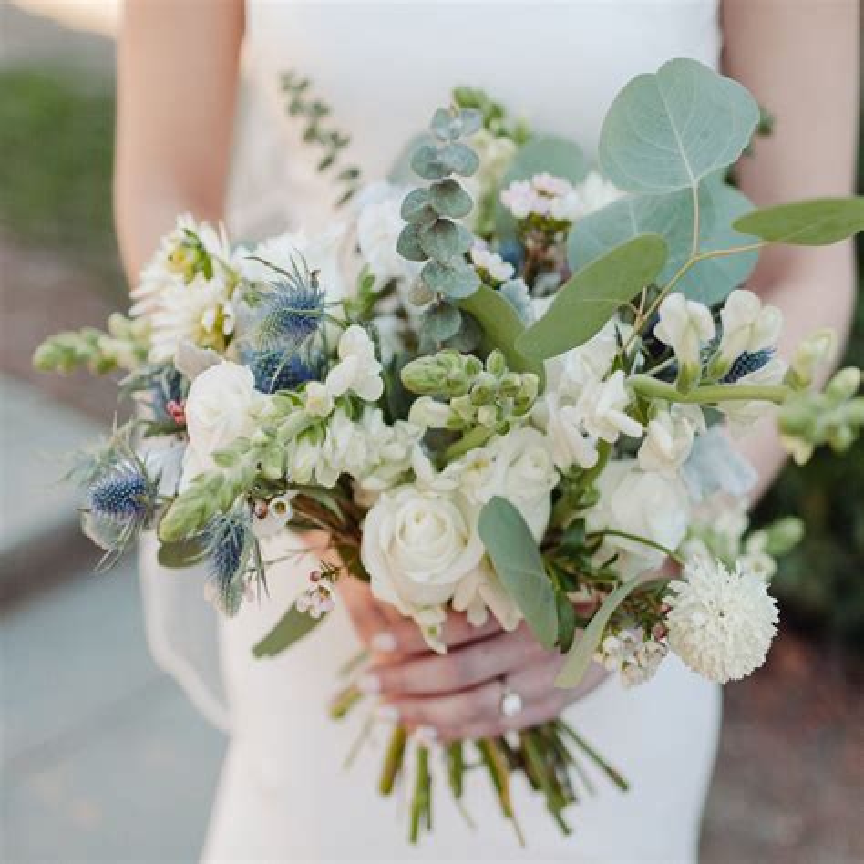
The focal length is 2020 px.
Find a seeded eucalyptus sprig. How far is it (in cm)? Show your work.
Position in the image: (442, 223)
Opposite edges: (436, 341), (447, 110)
Apparent size = √((447 - 436)² + (341 - 110)²) = 231 px
True size ≈ 10.7 cm
Depth = focal length · true size / apparent size = 2020 · 10.7 / 231 = 93.6 cm
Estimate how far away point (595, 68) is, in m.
1.306
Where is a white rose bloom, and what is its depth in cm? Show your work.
Position in the image: (420, 547)
Opposite edges: (390, 602), (447, 494)
Apparent size = √((447 - 390)² + (602 - 494)²) = 122 px
True size ≈ 6.1 cm
Depth = focal length · true size / apparent size = 2020 · 6.1 / 122 = 101.0 cm
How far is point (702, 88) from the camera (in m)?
0.915
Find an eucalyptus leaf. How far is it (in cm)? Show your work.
Position in the image: (675, 128)
Opposite edges: (600, 163), (750, 95)
Apparent size = √((750 - 600)² + (163 - 95)²) = 165 px
True size ≈ 7.5 cm
Depth = focal length · true size / apparent size = 2020 · 7.5 / 165 = 91.8 cm
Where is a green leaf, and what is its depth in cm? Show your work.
Position in the image: (673, 236)
Opposite edges: (575, 225), (757, 254)
Apparent size = √((757 - 575)² + (254 - 225)²) = 184 px
True size ≈ 9.4 cm
Depth = focal length · true size / apparent size = 2020 · 9.4 / 184 = 103.2 cm
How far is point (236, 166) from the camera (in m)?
1.467
